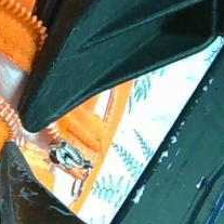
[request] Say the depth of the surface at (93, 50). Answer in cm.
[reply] 16.3
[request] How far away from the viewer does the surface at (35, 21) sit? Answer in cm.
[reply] 15.1
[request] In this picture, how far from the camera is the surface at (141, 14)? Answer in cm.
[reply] 16.3
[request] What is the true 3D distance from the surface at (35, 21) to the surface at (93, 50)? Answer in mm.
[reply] 23
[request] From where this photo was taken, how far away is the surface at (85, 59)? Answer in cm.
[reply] 16.3
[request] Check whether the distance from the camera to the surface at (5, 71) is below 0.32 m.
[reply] yes
